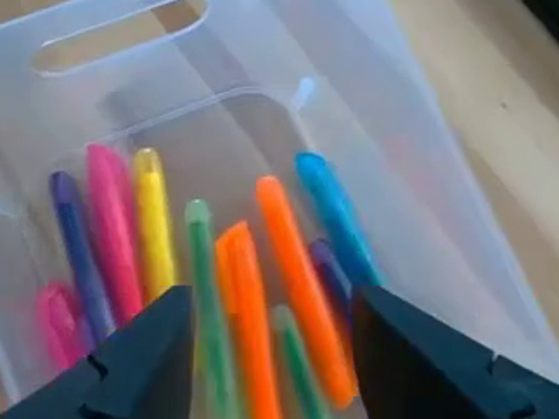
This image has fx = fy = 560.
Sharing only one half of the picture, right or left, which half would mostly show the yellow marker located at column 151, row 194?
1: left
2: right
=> 1
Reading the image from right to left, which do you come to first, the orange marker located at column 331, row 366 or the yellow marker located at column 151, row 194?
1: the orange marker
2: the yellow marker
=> 1
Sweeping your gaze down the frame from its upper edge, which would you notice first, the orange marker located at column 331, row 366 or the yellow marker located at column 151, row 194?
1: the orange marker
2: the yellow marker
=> 2
